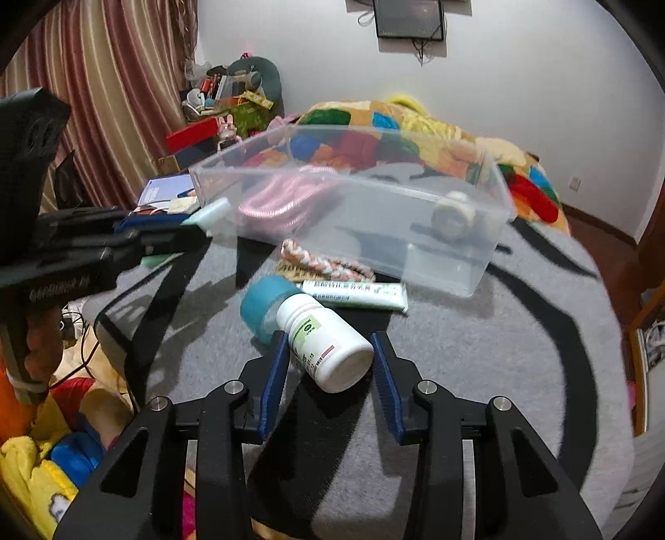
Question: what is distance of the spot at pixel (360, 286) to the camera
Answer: 0.165 m, roughly.

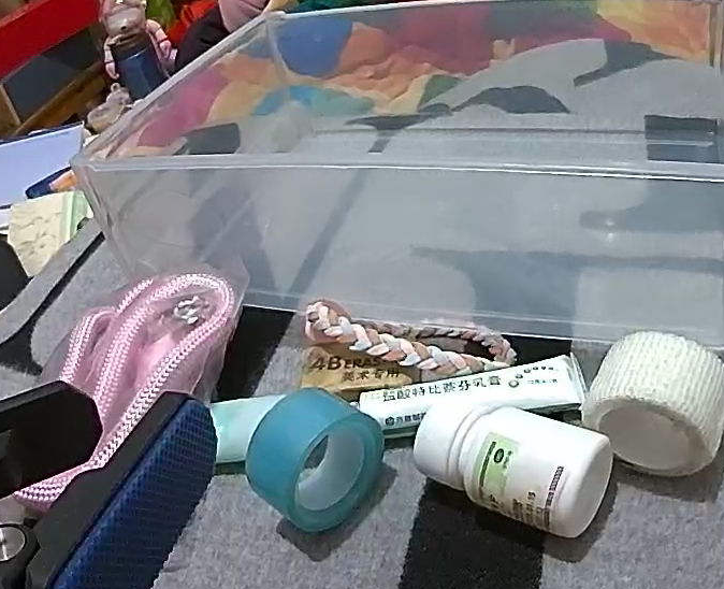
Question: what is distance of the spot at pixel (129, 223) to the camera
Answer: 0.264 m, roughly.

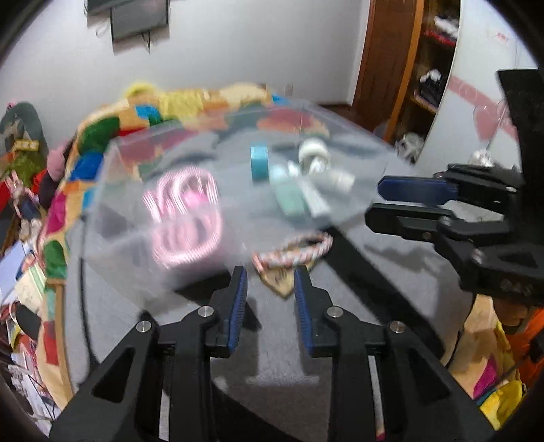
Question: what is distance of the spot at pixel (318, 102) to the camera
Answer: 1.991 m, roughly.

